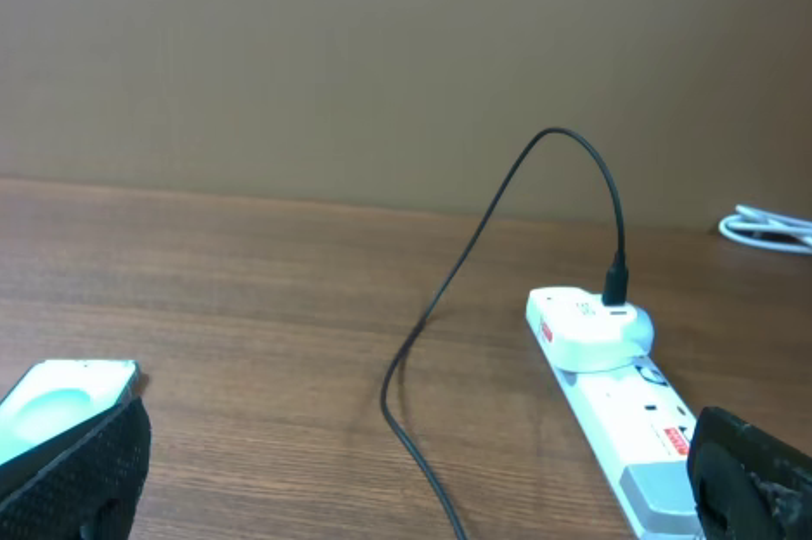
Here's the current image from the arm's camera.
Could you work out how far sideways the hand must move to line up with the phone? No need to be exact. Left: 22 cm
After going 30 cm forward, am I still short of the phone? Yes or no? No
